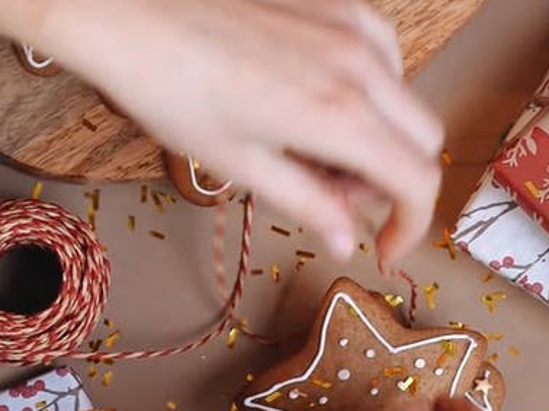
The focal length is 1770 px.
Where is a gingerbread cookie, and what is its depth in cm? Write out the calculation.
Location: (372, 365)
Edges: (256, 379), (485, 356)
Size in pixels = sqrt((485 - 256)**2 + (379 - 356)**2) = 230 px
True size ~ 10.3 cm
Depth = focal length * true size / size in pixels = 1770 * 10.3 / 230 = 79.3 cm
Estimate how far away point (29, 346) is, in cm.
76.3
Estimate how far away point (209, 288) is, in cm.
81.3
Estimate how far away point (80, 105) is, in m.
0.785
